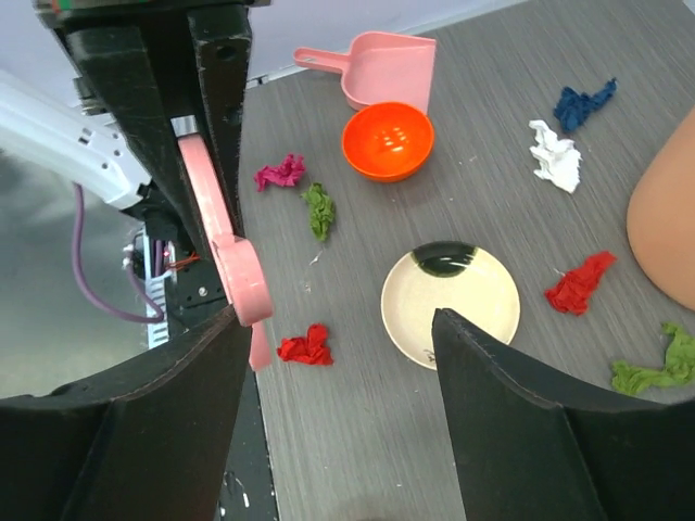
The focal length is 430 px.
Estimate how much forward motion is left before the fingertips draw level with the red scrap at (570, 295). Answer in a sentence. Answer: In the pointing direction, the distance still to close between the jaws and the red scrap at (570, 295) is 181 mm.
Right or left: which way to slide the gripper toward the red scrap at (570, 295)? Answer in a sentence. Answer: The red scrap at (570, 295) lies to the gripper's right.
